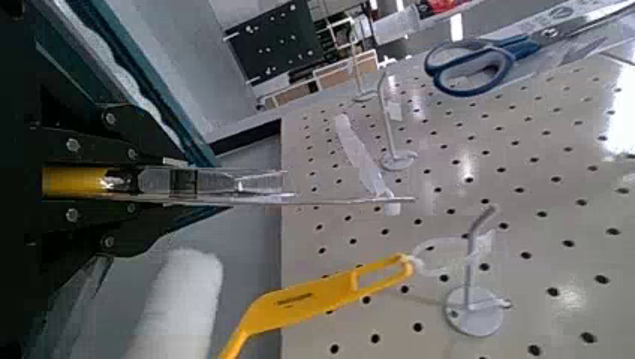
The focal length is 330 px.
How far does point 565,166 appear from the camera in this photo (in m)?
0.270

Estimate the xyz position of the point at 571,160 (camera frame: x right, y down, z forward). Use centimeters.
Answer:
(21.4, -1.8, 27.2)

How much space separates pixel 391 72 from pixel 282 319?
1.479 ft

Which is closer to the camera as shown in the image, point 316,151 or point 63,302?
point 63,302

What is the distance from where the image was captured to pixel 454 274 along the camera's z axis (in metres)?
0.232

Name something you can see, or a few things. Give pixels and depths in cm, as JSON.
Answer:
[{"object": "yellow handle", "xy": [300, 307], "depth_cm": 17.2}]

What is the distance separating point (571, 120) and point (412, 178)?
160 millimetres

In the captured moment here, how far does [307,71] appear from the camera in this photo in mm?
4531

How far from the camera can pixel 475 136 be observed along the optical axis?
334mm

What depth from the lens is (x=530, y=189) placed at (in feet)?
0.867

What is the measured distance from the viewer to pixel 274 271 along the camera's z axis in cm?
32.7

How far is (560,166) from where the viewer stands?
10.67 inches

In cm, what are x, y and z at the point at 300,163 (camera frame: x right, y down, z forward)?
(-2.3, -2.2, 40.6)

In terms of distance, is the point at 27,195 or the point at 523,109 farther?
the point at 523,109

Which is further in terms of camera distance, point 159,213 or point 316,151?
point 316,151

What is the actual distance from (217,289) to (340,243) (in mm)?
118

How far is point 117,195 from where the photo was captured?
0.357ft

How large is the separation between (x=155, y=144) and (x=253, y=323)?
10.7 cm
